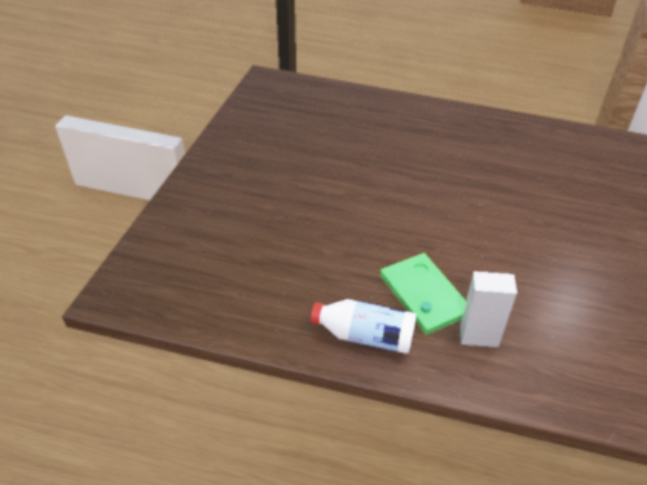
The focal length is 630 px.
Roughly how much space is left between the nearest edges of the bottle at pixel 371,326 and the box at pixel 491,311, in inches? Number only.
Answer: 2.8
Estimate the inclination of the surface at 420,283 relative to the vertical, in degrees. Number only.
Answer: 90
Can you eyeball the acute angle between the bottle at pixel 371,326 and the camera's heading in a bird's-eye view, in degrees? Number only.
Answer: 75
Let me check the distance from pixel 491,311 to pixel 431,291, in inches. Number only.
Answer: 5.4
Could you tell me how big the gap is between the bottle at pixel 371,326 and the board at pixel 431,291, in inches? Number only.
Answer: 0.6
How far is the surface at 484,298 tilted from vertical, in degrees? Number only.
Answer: 1
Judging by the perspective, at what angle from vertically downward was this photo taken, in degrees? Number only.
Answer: 46
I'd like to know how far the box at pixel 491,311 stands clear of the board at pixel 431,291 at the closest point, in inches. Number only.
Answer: 0.4
